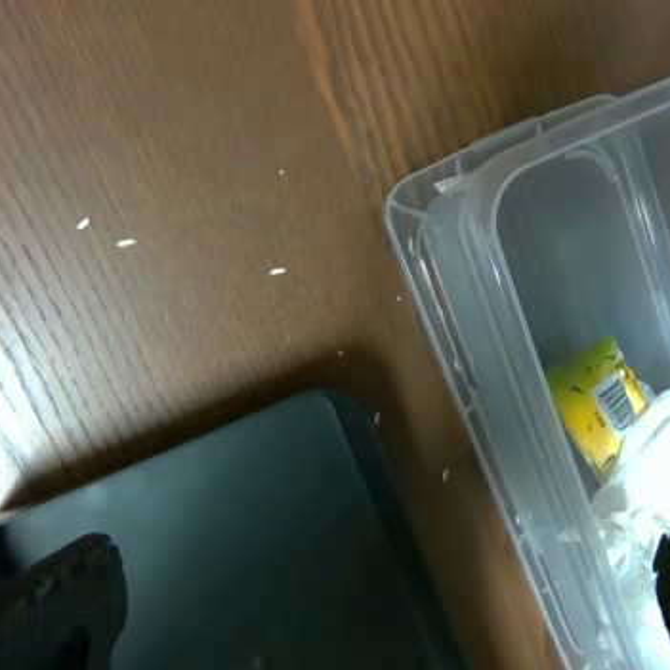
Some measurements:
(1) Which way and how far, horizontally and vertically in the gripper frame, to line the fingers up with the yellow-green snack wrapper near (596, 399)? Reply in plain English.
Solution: Aligning the claw with the yellow-green snack wrapper near (596, 399) in the gripper's own frame takes 10.6cm to the right and 8.9cm down.
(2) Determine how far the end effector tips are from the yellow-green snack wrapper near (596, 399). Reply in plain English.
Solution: That's about 24.0cm.
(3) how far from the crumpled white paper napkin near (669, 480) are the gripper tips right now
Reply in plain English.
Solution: The crumpled white paper napkin near (669, 480) is 26.2cm away.
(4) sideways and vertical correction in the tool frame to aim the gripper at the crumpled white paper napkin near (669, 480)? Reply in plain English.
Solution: In the tool frame, pointing the fingers straight at the crumpled white paper napkin near (669, 480) calls for a shift of 14.3cm to the right and 12.6cm down.
